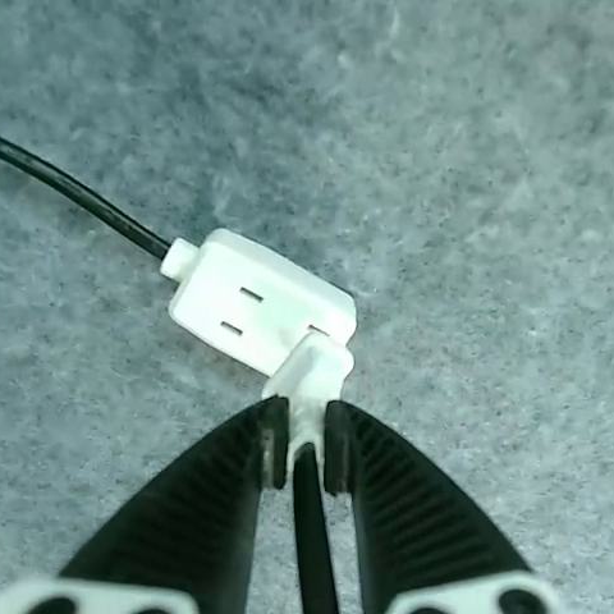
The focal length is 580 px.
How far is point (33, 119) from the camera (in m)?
0.16
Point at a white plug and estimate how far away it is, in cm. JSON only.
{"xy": [251, 303], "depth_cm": 16.1}
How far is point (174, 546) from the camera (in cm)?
8.4
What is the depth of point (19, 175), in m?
0.17
